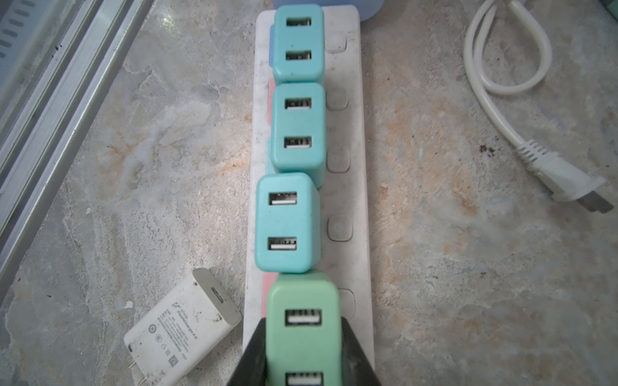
### Given the mint green plug at pixel (302,331) and the flat white charger at pixel (182,329), return the one closer to the camera.
the mint green plug

### How far off is the spot at pixel (216,65) from whoever took this picture? No need to be exact.
0.20 m

### Say which is more distant from the camera: the white power strip at pixel (348,197) or the spot at pixel (383,138).
the spot at pixel (383,138)

### So how far is the mint green plug at pixel (302,331) from the spot at pixel (383,138)? No need to be exact.
0.16 m

### How far is the spot at pixel (386,74) from where the picture was taken? No need to be exact.
0.19 m

